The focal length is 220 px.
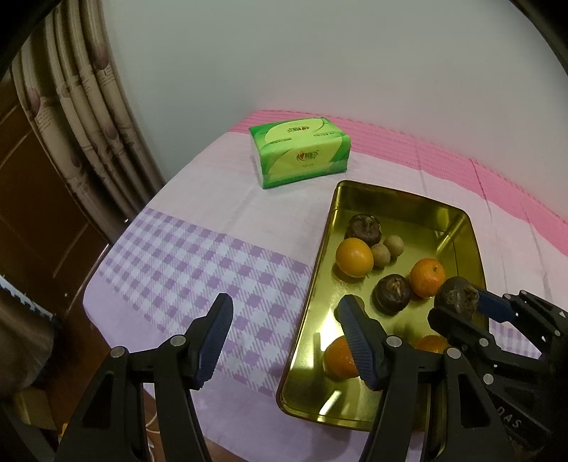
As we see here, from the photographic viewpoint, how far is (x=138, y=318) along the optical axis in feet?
0.704

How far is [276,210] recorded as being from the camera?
29.6 centimetres

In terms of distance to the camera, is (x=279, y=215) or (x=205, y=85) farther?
(x=205, y=85)

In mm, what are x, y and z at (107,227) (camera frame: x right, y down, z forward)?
(-912, -60, 852)

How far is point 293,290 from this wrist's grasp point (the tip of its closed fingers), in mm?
99

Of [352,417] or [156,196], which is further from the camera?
[156,196]

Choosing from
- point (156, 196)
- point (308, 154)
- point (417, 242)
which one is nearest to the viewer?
point (417, 242)

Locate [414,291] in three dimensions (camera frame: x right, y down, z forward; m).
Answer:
(0.140, 0.056, 0.199)

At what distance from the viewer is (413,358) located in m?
0.061

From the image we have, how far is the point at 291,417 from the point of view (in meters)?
0.150

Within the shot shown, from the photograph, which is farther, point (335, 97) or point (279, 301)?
point (335, 97)

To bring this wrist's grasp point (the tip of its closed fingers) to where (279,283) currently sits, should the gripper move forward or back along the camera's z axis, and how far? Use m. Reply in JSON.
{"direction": "forward", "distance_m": 0.102}

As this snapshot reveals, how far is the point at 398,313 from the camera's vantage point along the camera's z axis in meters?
0.196

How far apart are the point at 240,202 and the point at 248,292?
14.1 centimetres

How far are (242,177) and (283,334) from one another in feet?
0.834

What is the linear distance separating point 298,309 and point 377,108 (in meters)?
0.465

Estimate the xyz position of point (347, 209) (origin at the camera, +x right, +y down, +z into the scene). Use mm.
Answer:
(81, -39, 273)

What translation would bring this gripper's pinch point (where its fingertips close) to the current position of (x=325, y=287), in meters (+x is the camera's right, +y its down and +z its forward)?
(0.043, 0.016, 0.091)

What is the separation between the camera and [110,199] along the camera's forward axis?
84.4cm

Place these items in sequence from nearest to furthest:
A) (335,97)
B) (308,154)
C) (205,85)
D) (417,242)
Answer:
(417,242) → (308,154) → (335,97) → (205,85)

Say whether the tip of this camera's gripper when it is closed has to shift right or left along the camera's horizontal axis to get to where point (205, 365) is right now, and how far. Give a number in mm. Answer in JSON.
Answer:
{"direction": "left", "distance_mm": 31}

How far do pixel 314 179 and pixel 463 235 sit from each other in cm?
23.3

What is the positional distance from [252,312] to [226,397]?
0.311 feet

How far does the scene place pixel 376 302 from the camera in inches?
8.13

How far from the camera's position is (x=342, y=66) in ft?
1.188

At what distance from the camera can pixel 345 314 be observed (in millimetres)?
104

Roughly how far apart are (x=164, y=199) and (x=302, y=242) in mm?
256
